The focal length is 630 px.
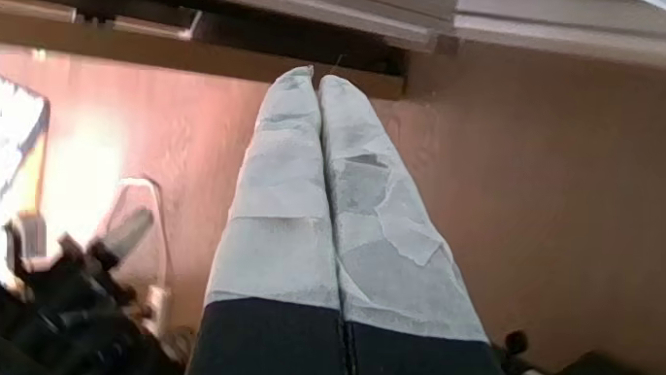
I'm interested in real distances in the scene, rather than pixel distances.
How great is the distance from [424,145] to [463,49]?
17.1 centimetres

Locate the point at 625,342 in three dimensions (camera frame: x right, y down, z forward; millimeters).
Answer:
(366, 193, 861)

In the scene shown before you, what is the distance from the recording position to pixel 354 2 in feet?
2.714

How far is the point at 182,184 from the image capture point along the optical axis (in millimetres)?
1644

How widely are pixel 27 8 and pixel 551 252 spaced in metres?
0.764

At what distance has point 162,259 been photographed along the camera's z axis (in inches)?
67.41

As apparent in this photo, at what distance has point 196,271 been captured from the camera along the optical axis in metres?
1.590

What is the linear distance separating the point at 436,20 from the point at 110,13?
1.557ft

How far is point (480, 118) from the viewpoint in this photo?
1.009 meters

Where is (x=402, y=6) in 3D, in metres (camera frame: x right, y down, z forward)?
(0.097, -0.258, 0.886)

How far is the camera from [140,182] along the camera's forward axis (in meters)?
1.828

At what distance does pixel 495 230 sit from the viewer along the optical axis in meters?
0.990

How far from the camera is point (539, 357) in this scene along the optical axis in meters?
0.945

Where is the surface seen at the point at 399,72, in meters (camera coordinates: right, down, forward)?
(0.116, -0.206, 1.120)

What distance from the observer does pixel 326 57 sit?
3.421ft
